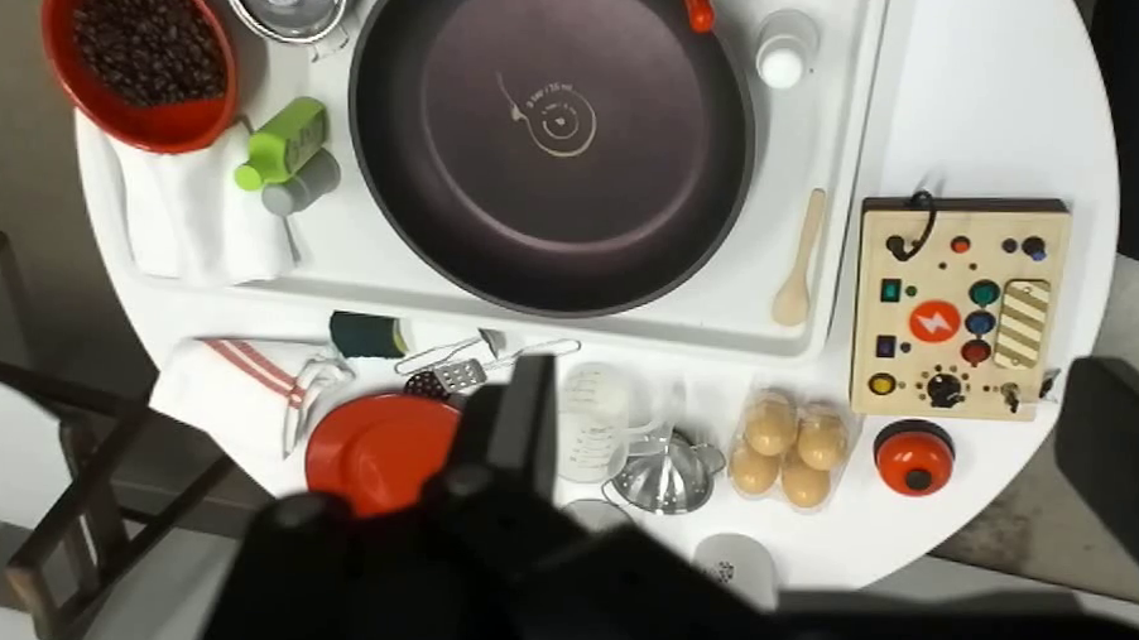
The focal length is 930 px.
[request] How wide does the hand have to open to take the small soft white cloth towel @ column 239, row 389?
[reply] around 12cm
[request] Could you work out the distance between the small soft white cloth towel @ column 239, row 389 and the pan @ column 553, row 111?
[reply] around 43cm
